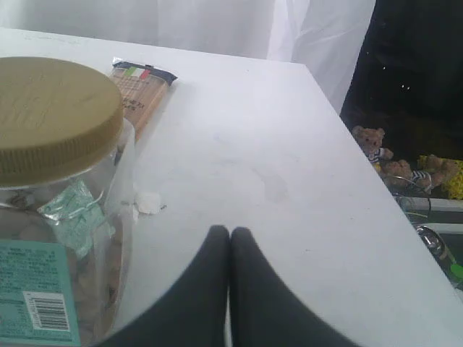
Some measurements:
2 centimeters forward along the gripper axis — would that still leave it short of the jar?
Yes.

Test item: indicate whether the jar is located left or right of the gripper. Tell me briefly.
Pretty sure it's left.

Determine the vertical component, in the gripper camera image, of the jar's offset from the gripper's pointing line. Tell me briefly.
Around 2.7 centimeters up, I think.

